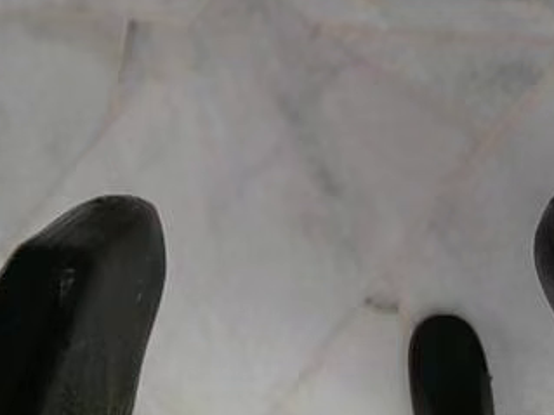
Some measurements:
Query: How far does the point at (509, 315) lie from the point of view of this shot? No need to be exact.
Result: 65 cm
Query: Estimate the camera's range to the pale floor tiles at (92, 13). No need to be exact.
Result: 78 cm
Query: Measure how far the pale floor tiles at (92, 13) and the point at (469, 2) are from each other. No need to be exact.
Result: 41 cm
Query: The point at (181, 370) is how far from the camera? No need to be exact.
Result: 70 cm
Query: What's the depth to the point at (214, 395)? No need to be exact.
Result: 69 cm
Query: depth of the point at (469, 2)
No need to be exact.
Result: 70 cm
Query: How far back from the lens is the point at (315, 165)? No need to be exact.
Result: 70 cm
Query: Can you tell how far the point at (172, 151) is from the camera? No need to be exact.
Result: 74 cm
